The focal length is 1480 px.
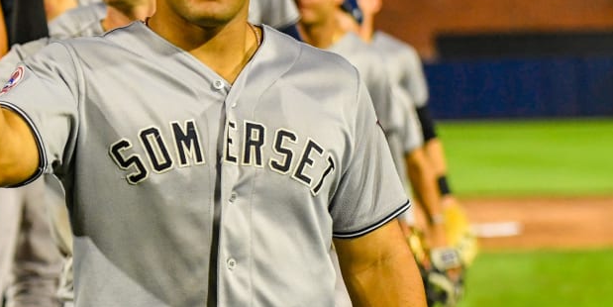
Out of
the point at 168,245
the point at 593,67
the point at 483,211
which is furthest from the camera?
the point at 593,67

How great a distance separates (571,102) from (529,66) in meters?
1.17

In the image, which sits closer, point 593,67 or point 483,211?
point 483,211

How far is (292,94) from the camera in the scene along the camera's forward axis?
332 centimetres

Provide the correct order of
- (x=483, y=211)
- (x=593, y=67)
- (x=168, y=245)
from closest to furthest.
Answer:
1. (x=168, y=245)
2. (x=483, y=211)
3. (x=593, y=67)

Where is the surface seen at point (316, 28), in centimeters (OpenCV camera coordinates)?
(5, -58, 681)

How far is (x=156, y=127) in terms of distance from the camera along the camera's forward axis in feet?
10.5

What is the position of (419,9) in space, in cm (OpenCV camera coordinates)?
(257, -330, 3396)

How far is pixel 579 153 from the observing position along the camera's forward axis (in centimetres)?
2363

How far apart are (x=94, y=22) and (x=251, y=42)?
211 cm

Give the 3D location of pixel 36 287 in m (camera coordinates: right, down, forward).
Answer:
(-1.22, 0.61, 6.64)

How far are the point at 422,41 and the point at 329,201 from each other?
30.8 metres

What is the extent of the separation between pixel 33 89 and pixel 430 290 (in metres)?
3.60

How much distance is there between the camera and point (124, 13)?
16.3 feet

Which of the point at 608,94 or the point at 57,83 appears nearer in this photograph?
the point at 57,83

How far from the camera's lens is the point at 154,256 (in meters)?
3.18

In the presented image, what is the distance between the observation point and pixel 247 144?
322 centimetres

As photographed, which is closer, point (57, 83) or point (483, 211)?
point (57, 83)

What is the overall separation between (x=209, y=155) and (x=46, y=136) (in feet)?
1.17

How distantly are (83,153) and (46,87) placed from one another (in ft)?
0.57

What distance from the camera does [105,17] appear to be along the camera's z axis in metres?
5.37

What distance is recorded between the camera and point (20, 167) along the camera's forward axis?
119 inches

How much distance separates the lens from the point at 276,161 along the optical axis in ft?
10.6
